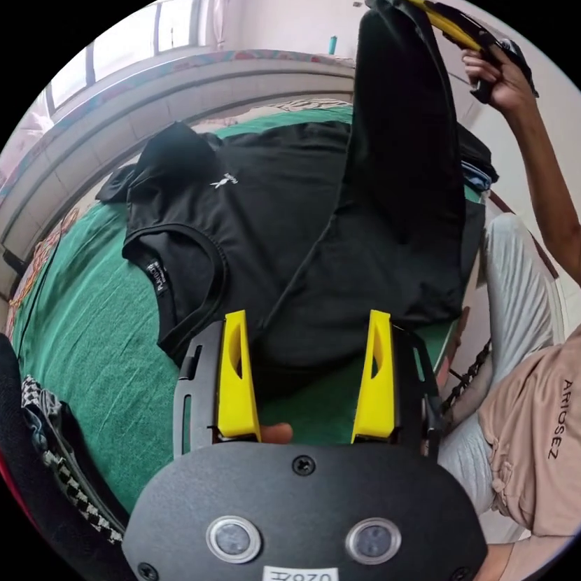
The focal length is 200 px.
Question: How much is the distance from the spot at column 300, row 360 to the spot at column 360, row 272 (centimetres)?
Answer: 16.3 centimetres.

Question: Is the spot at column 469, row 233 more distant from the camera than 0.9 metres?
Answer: No.

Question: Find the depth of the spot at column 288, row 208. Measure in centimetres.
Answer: 35.9 centimetres.

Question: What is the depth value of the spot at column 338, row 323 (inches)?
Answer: 10.0 inches.

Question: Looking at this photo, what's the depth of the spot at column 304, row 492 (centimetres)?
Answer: 3.4 centimetres.

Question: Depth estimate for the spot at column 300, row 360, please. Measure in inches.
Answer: 9.0 inches.

